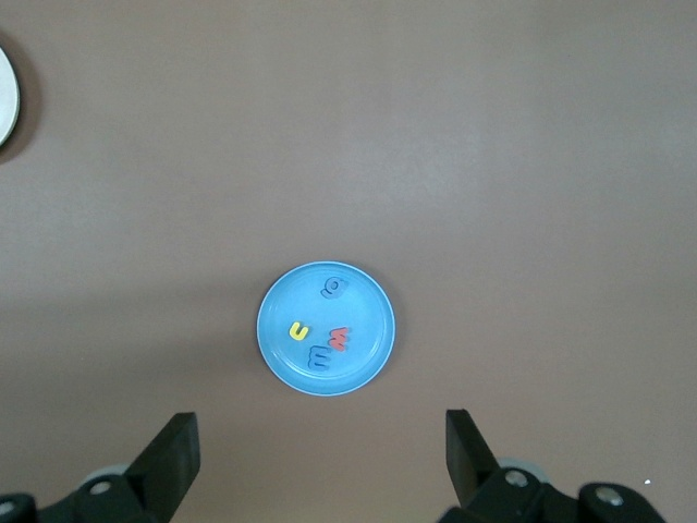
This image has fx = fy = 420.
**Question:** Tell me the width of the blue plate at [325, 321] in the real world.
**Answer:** Something like 19.7 cm.

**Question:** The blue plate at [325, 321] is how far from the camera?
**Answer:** The camera is 62.3 cm from the blue plate at [325, 321].

